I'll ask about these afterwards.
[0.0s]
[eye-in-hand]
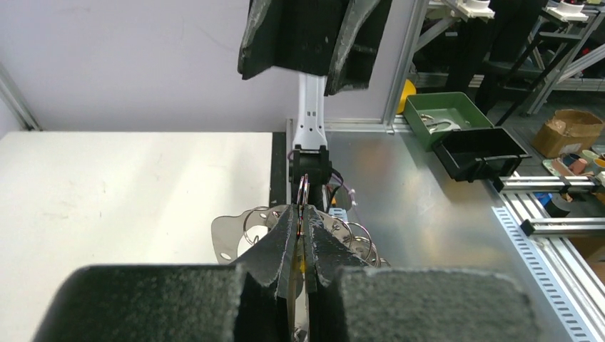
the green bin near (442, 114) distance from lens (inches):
37.2
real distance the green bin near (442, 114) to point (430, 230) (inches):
17.9
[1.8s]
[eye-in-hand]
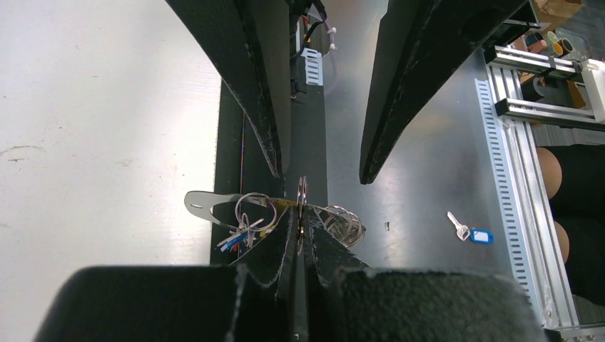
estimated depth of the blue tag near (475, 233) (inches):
20.7
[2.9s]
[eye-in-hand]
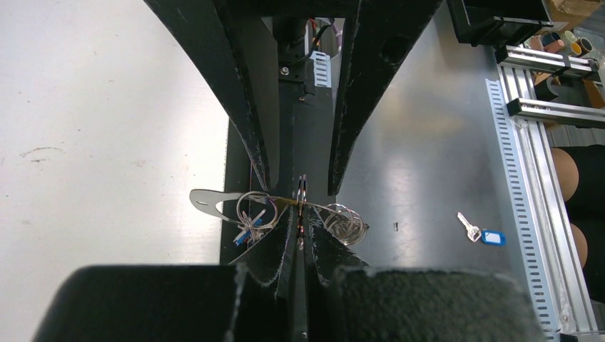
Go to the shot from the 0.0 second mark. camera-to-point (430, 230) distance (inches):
25.3
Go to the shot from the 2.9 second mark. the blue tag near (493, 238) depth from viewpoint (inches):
20.4
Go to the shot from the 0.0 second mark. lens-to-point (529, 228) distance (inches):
25.1
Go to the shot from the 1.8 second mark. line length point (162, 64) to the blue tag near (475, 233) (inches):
22.5
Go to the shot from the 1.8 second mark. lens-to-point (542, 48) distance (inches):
80.0
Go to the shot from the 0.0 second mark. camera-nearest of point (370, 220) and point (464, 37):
point (370, 220)
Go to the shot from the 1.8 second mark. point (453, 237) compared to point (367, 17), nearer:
point (453, 237)
